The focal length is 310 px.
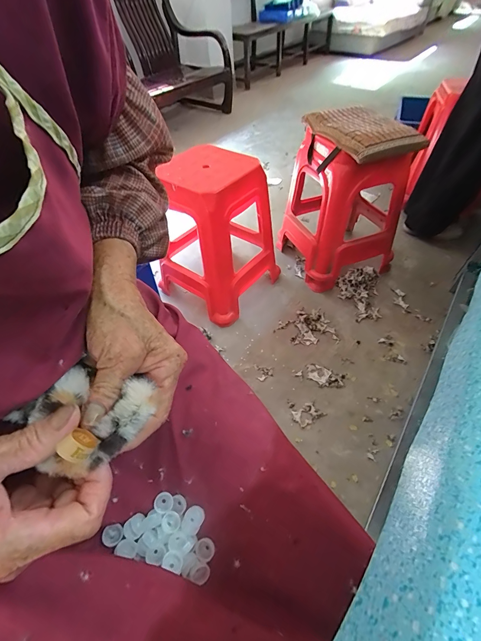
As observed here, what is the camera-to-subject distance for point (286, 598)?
0.765 feet

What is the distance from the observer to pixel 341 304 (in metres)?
1.22

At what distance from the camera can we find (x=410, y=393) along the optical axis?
37.70 inches

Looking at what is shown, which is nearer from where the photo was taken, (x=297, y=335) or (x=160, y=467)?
(x=160, y=467)

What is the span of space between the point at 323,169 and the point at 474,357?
3.474 feet

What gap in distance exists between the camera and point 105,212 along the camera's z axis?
26.4cm

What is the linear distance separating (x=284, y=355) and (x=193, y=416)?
2.643 ft

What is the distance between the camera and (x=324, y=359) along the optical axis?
1052mm

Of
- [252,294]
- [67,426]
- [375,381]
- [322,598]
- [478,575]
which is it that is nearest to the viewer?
[478,575]

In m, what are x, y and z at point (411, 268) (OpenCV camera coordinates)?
(0.751, -0.228, 1.344)

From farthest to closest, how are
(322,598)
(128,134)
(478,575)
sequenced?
(128,134)
(322,598)
(478,575)

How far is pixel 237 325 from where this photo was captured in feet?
3.80

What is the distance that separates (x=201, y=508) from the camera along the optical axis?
0.899 feet

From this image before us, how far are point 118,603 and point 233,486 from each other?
11.0 cm

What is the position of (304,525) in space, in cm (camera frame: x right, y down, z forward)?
(5.2, 16.6, 24.8)

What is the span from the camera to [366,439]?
0.88 meters

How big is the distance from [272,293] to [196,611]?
3.695 ft

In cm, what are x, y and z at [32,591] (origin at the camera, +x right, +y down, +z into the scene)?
(-14.5, 18.8, 21.2)

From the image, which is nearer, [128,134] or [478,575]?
[478,575]

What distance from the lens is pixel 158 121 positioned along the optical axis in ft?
0.97

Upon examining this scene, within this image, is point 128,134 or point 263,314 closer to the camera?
point 128,134

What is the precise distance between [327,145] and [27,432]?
1.14m

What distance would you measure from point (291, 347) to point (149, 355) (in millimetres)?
910
